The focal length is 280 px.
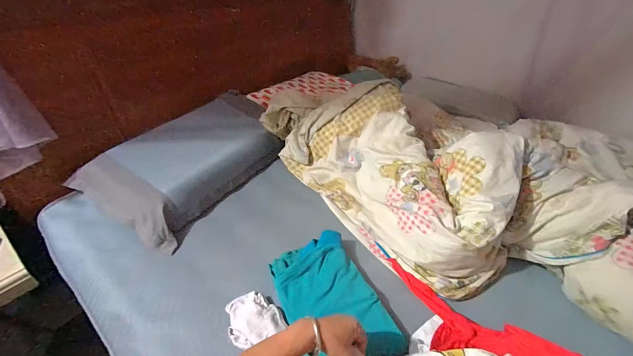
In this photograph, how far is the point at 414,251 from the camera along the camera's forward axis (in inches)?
28.66

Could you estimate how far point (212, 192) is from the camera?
85.2 cm

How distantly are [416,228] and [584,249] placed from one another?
0.392m

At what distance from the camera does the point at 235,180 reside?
93.7 centimetres

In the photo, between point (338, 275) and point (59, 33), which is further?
point (59, 33)

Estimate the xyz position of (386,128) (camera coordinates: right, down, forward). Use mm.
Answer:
(225, -159, 886)

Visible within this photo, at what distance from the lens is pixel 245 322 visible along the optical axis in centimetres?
57.7

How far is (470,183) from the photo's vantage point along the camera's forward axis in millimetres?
724

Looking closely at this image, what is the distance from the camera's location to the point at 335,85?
1.425 metres

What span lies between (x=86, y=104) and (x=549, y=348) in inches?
52.92

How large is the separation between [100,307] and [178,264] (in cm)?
17.4

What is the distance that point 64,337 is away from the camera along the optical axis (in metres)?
0.900

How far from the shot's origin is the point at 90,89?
34.59 inches

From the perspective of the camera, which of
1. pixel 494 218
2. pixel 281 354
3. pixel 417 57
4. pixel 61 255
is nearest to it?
pixel 281 354

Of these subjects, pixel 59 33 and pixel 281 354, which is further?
pixel 59 33

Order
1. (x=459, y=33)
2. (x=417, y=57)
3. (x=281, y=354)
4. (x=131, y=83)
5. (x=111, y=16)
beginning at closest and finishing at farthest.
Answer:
(x=281, y=354), (x=111, y=16), (x=131, y=83), (x=459, y=33), (x=417, y=57)

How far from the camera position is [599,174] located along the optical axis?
1.059 m

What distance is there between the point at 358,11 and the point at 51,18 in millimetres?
1478

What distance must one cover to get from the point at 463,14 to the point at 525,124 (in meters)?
0.658

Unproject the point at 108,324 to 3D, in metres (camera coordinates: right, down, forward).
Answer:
(-0.457, 0.322, 0.606)

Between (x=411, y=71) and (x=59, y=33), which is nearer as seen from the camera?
(x=59, y=33)

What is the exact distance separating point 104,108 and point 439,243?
111.1 cm

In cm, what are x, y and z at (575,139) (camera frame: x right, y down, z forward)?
(112.7, -16.8, 120.0)
